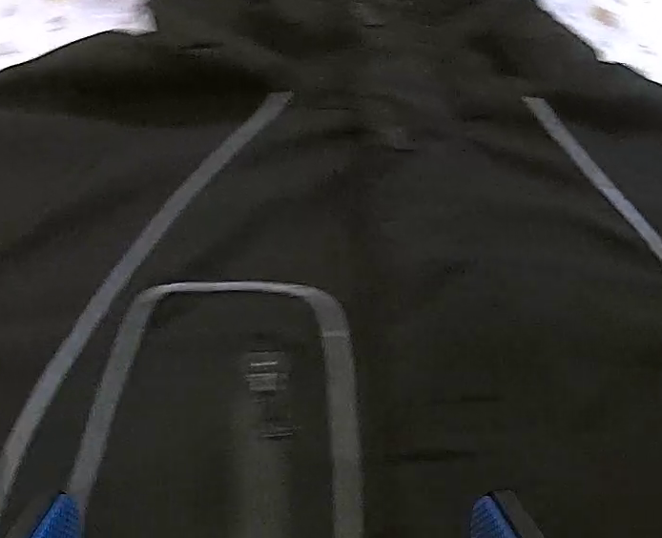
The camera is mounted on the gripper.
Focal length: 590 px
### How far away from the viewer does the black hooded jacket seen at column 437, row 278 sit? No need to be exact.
21 centimeters

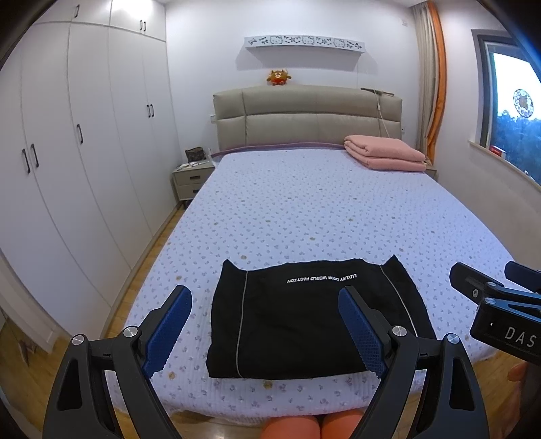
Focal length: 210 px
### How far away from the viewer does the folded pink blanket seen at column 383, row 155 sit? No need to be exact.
140 centimeters

